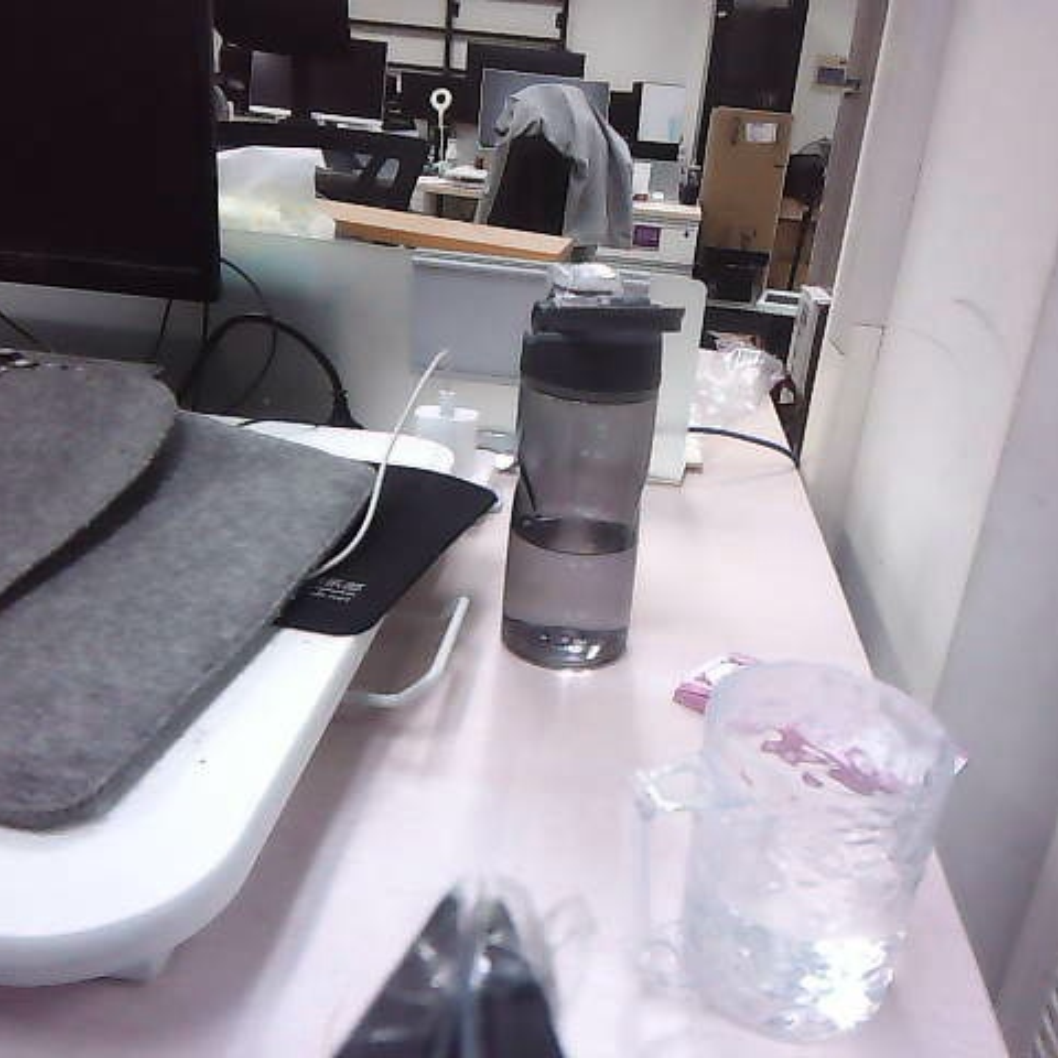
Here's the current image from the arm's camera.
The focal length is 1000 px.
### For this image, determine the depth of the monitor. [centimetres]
55.2 cm

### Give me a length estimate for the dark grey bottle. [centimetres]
19.0 cm

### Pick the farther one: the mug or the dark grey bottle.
The dark grey bottle

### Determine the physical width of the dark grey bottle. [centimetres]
6.3 cm

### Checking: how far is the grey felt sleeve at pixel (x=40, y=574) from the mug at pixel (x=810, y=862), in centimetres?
32.6 cm

